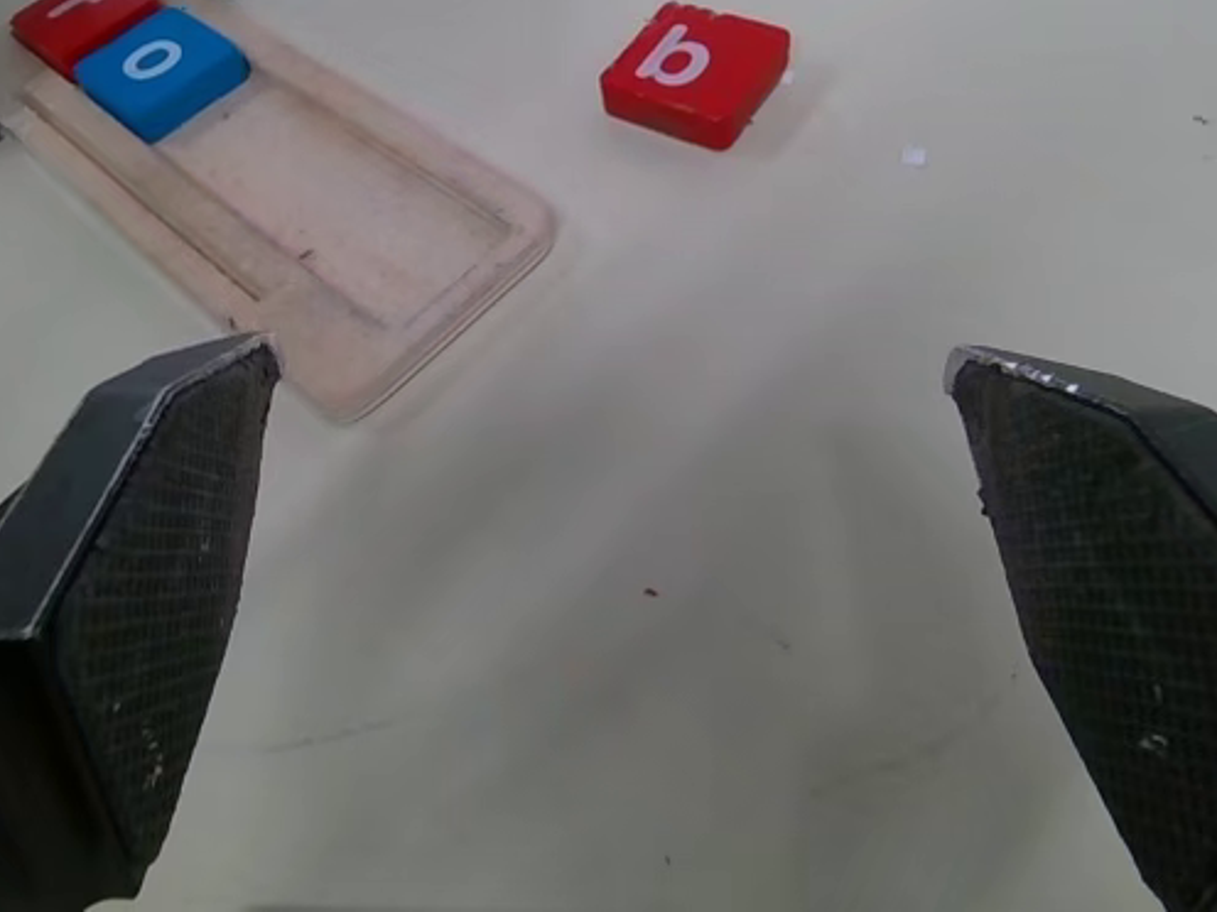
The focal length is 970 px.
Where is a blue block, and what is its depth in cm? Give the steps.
Position in the image: (170, 67)
Opposite edges: (108, 109), (218, 35)
Span in the image = sqrt((218 - 108)^2 + (109 - 35)^2) = 133 px
Real span: about 3.2 cm
Distance = focal length * real span / span in the image = 970 * 3.2 / 133 = 23.3 cm
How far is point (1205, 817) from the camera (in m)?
0.064
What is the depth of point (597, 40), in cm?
21.5
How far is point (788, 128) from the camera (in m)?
0.190
